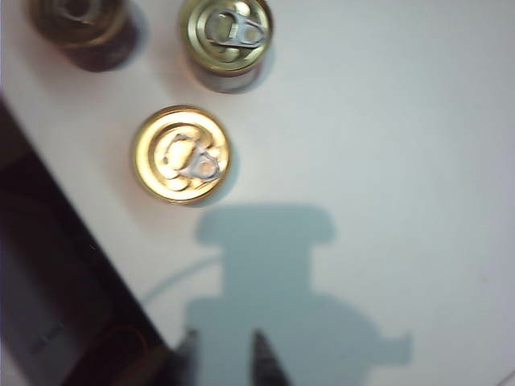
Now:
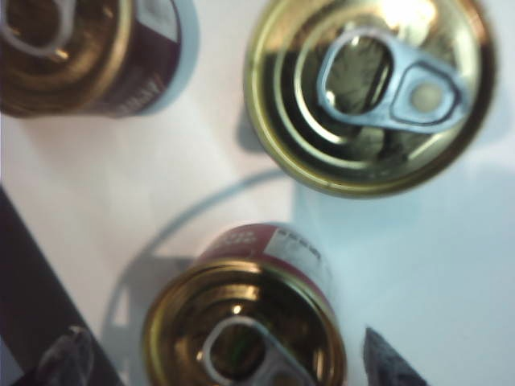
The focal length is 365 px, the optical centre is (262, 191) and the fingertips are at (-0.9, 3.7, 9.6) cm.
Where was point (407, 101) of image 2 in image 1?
[244, 36]
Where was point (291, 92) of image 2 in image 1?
[200, 34]
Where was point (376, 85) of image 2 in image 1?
[231, 30]
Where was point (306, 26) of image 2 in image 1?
[203, 9]
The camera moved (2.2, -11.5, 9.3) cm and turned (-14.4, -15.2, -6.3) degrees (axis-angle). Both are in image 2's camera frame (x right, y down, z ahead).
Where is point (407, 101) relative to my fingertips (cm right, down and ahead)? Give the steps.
Match in image 1: (244, 36)
Lens distortion: small
With the camera's turn undone = (244, 36) rotated by (14.4, 15.2, 6.3) degrees = (374, -91)
Parallax in y = -91 - 101 = -192 px
Pixels from centre = -91 - 191 = -282 px
Depth = (focal length × move down - pixels from centre × move ahead) / parallax = (365 × (-11.5) - (-282) × 9.3) / (-192) = (-4197.5 - (-2622.6)) / (-192) = -1574.9 / (-192) = 8.2 cm
Right of the camera = (x - centre x) × depth / focal length = (407 - 262) × 8.2 / 365 = 3.3 cm
Down from the camera = (y - centre y) × depth / focal length = (101 - 191) × 8.2 / 365 = -2.0 cm
Offset = (right, down, depth) - fingertips = (3.3, -2.0, 8.2) - (-0.9, 3.7, 9.6) = (4.2, -5.7, -1.4) cm
Would closing now pinch that exact spot? no
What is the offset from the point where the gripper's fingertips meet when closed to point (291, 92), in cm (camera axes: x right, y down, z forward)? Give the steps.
Match in image 1: (200, 34)
Lens distortion: small
With the camera's turn undone = (200, 34) rotated by (14.4, 15.2, 6.3) degrees = (322, -92)
Parallax in y = -92 - 92 = -184 px
Pixels from centre = -92 - 191 = -283 px
Depth = (focal length × move down - pixels from centre × move ahead) / parallax = (365 × (-11.5) - (-283) × 9.3) / (-184) = (-4197.5 - (-2631.9)) / (-184) = -1565.6 / (-184) = 8.5 cm
Right of the camera = (x - centre x) × depth / focal length = (291 - 262) × 8.5 / 365 = 0.7 cm
Down from the camera = (y - centre y) × depth / focal length = (92 - 191) × 8.5 / 365 = -2.3 cm
Offset = (right, down, depth) - fingertips = (0.7, -2.3, 8.5) - (-0.9, 3.7, 9.6) = (1.6, -6.0, -1.1) cm
Would closing now pinch that exact spot? no
